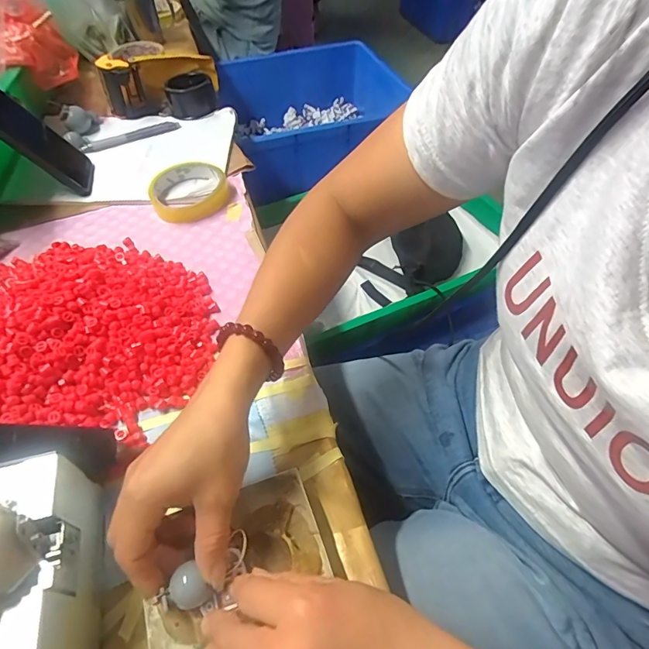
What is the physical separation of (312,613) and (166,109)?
0.735 meters

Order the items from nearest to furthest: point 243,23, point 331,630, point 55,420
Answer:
point 331,630
point 55,420
point 243,23

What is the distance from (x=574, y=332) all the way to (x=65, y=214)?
0.591 metres

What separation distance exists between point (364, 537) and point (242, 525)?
0.088 m

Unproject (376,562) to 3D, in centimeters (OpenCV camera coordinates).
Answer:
(3.7, 16.7, 30.4)

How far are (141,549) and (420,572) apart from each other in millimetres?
220

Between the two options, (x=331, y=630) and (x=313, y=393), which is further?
(x=313, y=393)

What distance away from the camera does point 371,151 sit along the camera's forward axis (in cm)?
34.0

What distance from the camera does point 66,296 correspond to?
1.297ft

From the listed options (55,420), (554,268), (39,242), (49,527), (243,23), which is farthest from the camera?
(243,23)

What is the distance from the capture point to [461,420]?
0.428 m

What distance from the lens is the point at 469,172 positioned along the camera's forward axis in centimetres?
27.8

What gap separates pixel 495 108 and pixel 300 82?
1289mm

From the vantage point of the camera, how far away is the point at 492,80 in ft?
0.754

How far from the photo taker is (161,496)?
0.239 metres

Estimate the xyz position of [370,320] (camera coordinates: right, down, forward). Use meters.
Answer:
(0.077, -0.007, 0.727)

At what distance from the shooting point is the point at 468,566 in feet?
1.149

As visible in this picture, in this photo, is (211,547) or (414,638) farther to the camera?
(211,547)

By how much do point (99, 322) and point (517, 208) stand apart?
351 mm

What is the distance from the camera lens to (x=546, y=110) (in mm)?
216

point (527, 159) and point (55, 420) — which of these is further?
point (55, 420)

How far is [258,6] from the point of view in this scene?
1363mm

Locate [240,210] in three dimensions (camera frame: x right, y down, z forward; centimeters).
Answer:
(-10.5, -14.3, 54.2)
